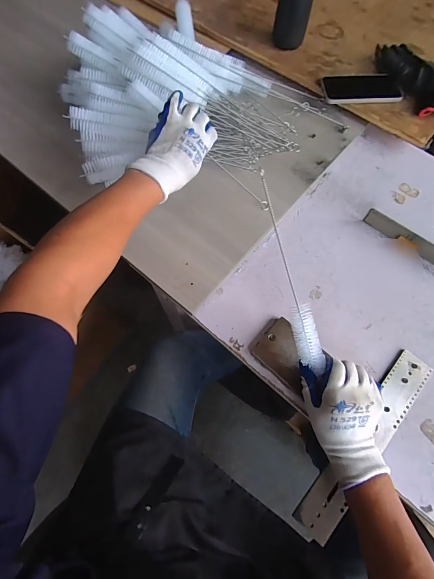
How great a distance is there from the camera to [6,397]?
195mm

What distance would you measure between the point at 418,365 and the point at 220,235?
383 mm

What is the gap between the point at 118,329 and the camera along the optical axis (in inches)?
43.91

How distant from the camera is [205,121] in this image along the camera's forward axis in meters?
0.49

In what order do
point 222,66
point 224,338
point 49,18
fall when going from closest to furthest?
1. point 224,338
2. point 222,66
3. point 49,18

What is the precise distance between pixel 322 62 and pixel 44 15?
73.1cm

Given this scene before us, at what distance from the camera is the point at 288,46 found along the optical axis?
0.71 meters

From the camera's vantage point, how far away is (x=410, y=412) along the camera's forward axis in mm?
457

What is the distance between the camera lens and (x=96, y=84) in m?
0.54

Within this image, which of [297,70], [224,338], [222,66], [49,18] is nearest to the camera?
[224,338]

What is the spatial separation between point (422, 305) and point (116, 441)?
21.80 inches

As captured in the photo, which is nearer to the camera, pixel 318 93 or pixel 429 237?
pixel 429 237

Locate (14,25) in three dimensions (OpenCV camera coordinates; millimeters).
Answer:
(-525, -685, 797)

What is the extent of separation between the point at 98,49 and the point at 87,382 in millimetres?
929

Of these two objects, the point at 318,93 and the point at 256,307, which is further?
the point at 318,93

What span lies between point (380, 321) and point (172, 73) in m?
0.55

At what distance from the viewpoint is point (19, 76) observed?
0.74 metres

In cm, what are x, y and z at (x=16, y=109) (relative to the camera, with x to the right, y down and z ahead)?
(-45.9, -41.1, 70.3)

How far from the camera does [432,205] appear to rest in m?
0.61

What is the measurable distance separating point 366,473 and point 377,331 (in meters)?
0.22

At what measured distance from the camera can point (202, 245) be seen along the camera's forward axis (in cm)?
54.6

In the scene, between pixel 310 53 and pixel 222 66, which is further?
pixel 310 53

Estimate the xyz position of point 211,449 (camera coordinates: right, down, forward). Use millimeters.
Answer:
(-20, 537, 1034)
